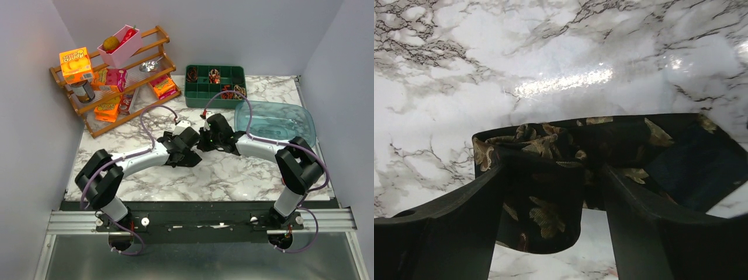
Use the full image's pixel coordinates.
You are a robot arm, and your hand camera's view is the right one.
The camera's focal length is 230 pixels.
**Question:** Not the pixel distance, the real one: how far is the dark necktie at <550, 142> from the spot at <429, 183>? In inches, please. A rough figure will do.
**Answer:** Approximately 7 in.

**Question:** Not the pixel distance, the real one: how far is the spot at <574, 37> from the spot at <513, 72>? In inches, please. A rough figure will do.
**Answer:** Approximately 2 in.

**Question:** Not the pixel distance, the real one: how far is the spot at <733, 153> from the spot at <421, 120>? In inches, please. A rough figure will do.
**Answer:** Approximately 10 in.

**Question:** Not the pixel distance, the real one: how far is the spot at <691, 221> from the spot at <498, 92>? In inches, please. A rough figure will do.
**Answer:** Approximately 7 in.

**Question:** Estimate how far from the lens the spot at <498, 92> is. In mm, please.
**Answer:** Roughly 193 mm.

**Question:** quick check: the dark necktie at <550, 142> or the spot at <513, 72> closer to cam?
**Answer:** The dark necktie at <550, 142> is closest.

